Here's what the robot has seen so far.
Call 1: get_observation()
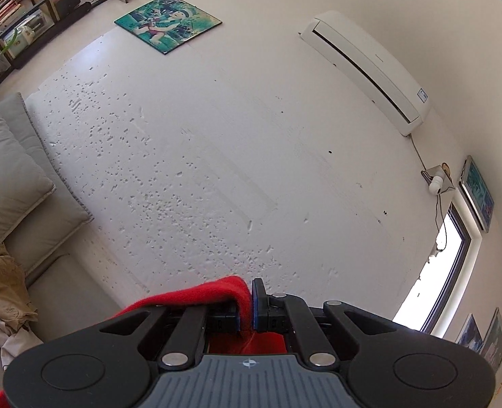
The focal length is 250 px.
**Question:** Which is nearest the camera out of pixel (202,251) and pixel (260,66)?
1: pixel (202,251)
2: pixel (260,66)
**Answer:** 1

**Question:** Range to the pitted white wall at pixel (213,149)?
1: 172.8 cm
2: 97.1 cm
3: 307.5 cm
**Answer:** 2

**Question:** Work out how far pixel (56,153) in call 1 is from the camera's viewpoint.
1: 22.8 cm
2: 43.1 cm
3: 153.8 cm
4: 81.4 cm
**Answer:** 4

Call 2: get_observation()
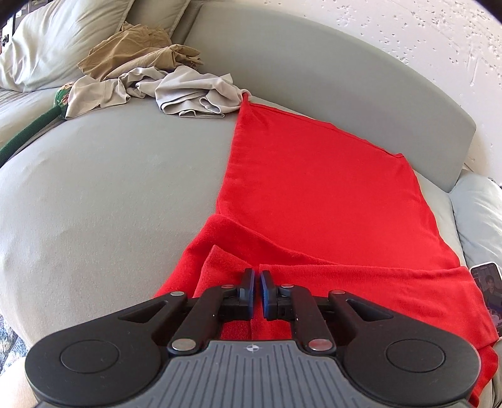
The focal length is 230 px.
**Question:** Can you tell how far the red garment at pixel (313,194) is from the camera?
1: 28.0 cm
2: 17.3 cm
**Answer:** 1

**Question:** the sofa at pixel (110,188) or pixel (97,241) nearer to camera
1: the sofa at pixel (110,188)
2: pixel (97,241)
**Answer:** 2

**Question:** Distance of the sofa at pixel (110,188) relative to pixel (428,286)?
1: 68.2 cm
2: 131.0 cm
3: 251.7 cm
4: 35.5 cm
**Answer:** 4

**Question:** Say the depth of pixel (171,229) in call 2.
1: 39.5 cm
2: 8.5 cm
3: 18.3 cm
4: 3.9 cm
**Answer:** 3

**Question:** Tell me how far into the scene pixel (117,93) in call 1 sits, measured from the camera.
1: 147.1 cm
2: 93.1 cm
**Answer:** 2

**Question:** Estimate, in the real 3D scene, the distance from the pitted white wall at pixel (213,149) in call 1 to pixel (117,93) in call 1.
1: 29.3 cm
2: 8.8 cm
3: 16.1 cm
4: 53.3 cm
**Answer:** 4

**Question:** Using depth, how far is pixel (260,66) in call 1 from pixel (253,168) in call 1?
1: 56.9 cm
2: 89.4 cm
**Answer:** 1

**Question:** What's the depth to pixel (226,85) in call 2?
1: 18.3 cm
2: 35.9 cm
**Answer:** 2

